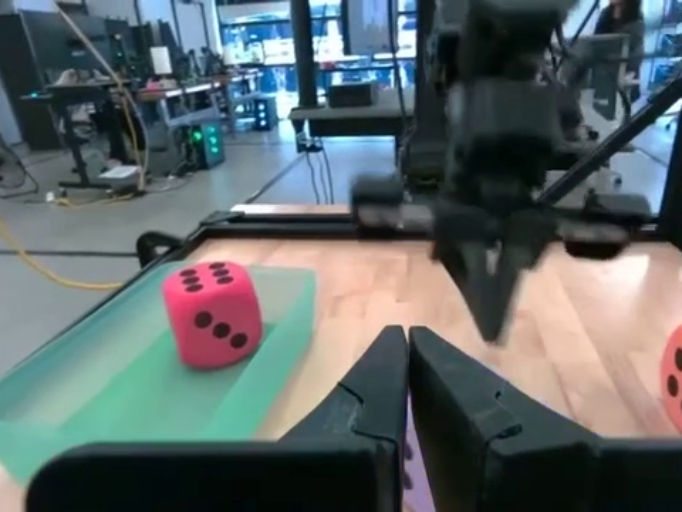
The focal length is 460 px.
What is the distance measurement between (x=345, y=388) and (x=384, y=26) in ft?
3.702

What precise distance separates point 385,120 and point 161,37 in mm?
4575

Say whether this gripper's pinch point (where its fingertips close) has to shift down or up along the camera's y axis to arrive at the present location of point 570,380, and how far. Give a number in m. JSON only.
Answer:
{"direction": "down", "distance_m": 0.091}

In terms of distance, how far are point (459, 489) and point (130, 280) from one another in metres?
0.610

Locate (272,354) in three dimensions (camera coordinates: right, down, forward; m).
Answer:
(-0.056, 0.082, 0.382)

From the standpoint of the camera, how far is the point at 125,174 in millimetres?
4141

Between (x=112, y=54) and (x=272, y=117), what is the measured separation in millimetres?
1789

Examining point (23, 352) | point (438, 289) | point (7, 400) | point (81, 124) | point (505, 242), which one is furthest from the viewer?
point (81, 124)

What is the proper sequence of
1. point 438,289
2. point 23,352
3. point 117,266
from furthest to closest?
point 117,266 → point 23,352 → point 438,289

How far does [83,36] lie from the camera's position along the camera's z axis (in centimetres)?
416.0

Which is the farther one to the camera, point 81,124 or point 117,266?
point 81,124

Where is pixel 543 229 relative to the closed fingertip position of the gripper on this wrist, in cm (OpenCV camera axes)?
(10.5, -3.6, 15.9)

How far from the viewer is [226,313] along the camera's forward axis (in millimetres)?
431

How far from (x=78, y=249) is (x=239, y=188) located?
140.6cm

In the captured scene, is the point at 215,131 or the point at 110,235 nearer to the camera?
the point at 110,235

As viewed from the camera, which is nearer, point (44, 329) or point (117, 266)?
point (44, 329)

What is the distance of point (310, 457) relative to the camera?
0.115 feet

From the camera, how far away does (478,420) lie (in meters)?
0.062

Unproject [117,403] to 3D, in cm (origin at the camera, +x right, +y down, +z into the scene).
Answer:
(-19.9, 13.1, 41.6)

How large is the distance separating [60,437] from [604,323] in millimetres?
494

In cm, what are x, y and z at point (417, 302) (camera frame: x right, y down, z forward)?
(9.1, 5.5, 54.2)

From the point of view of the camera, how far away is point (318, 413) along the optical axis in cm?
6.6

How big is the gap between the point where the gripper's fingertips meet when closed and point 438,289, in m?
0.468

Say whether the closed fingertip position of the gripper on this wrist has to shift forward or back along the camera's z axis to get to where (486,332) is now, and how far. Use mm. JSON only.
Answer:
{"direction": "forward", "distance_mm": 147}

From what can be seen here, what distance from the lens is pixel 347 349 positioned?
465 millimetres

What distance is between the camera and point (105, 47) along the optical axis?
442.6 cm

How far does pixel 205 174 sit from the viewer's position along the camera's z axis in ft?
15.100
